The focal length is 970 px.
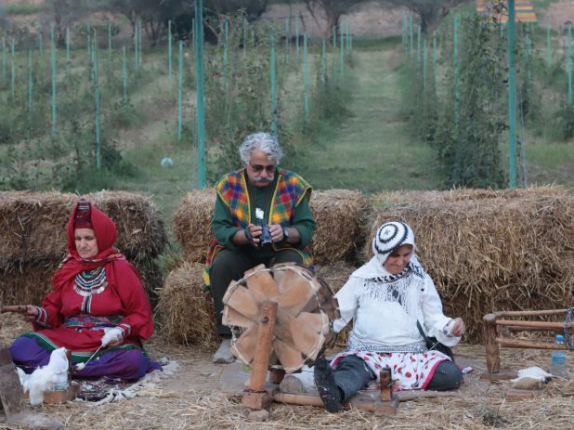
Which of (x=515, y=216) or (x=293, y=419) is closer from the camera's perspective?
(x=293, y=419)

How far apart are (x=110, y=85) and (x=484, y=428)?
15.9 metres

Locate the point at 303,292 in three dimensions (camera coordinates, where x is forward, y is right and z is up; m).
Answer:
(5.15, 0.09, -0.41)

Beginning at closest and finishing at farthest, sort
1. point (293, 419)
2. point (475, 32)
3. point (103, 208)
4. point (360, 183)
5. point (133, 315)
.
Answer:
1. point (293, 419)
2. point (133, 315)
3. point (103, 208)
4. point (475, 32)
5. point (360, 183)

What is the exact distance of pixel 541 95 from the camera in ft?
55.5

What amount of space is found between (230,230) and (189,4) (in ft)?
12.5

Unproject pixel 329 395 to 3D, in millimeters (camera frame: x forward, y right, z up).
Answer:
(4996, 216, -922)

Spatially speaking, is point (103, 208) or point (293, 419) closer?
point (293, 419)

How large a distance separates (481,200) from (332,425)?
2806mm

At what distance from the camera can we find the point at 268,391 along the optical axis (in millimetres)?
5149

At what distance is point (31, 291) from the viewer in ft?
25.7

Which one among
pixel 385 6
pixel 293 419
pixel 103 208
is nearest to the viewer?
pixel 293 419

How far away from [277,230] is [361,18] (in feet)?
136

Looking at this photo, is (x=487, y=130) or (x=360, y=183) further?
(x=360, y=183)

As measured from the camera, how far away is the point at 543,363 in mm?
6308

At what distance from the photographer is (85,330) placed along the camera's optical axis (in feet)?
19.4

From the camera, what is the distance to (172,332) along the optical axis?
7073mm

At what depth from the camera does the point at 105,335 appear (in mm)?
5731

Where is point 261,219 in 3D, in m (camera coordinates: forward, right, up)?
(6.44, -0.17, -0.03)

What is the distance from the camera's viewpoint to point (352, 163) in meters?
14.6

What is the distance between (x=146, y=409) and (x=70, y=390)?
1.56 feet

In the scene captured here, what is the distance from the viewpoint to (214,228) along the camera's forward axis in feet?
21.1

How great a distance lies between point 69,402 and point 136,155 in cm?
978
